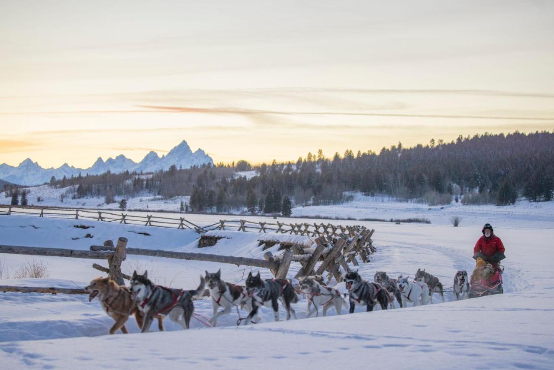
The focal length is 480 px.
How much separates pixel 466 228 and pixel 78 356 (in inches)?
1910

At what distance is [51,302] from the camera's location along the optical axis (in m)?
7.36

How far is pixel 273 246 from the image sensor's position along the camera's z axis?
2148 centimetres

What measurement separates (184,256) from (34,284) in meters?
2.54

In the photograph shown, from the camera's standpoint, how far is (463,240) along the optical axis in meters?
29.7

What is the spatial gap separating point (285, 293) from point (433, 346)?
139 inches

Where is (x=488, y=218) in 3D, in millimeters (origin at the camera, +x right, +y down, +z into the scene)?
(30301, 4776, 68500)

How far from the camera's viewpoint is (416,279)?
32.0 feet

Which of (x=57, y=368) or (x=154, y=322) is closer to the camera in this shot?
(x=57, y=368)

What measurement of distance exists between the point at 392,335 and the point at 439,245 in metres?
22.8

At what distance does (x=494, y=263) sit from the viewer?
10.2 metres

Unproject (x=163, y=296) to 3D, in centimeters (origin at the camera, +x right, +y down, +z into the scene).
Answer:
(-142, 139, 598)

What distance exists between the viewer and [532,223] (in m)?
60.7

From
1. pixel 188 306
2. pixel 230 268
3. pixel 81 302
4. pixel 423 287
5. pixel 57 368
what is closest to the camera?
pixel 57 368

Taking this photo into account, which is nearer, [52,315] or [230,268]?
[52,315]

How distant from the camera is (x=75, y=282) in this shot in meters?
9.00

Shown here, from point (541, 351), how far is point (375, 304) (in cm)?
401

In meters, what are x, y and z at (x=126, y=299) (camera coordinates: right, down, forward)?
(-1.86, 1.41, 5.89)

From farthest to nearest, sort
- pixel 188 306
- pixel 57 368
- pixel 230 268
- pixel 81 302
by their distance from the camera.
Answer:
1. pixel 230 268
2. pixel 81 302
3. pixel 188 306
4. pixel 57 368

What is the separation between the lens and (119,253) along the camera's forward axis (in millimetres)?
8219

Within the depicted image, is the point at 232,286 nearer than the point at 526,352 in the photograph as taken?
No

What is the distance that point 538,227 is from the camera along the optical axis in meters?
53.4

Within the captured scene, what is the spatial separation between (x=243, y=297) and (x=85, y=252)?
2817mm
